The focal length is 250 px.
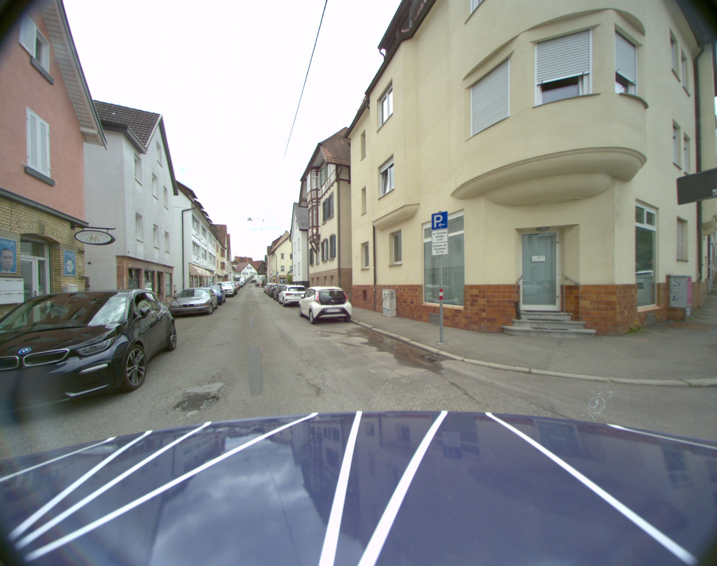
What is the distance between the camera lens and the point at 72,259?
8.78 metres

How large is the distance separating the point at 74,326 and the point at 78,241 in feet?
20.7

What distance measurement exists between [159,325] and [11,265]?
16.4 ft

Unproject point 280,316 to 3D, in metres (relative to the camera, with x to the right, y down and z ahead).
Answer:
(-4.06, 1.56, 12.82)

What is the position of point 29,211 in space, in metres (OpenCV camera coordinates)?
(-9.25, -2.07, 7.04)

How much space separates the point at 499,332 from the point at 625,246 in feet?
11.7

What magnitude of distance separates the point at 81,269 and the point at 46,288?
4.39ft

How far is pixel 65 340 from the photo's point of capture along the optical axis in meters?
3.48

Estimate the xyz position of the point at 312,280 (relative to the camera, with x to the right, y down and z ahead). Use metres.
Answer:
(-4.78, -0.54, 25.66)

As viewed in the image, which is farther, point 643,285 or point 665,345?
point 643,285

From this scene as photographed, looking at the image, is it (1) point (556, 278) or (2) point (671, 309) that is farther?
(2) point (671, 309)

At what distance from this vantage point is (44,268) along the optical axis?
8.00 meters

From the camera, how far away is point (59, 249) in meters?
8.20

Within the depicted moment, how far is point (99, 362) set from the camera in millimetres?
3445

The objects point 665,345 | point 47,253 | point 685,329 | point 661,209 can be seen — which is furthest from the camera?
point 47,253

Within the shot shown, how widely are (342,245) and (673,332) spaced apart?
15542mm

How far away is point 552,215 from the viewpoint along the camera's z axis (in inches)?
240

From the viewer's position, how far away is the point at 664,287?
7692 millimetres

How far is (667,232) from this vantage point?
7.85m

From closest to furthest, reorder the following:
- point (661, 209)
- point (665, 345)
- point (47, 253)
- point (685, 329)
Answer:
point (665, 345), point (685, 329), point (661, 209), point (47, 253)

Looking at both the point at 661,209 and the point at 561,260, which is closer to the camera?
the point at 561,260

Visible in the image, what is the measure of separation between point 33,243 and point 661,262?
18.7m

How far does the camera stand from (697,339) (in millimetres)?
6036
